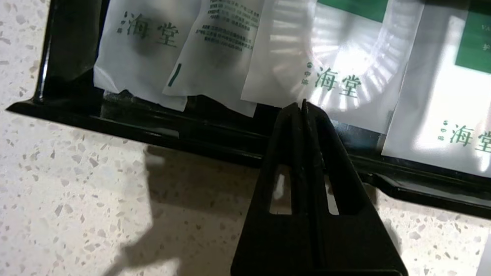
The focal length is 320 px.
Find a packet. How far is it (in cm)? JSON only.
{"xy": [155, 0], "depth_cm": 12.9}
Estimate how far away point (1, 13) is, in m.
0.15
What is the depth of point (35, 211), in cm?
16.0
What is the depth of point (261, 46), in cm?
13.3
